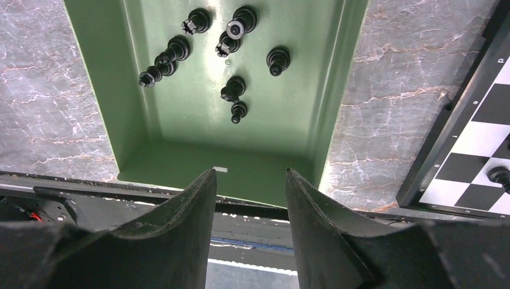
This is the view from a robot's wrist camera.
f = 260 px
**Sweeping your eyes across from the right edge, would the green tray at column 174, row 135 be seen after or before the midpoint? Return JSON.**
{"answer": "after"}

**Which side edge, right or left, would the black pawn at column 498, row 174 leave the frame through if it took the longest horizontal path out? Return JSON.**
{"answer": "left"}

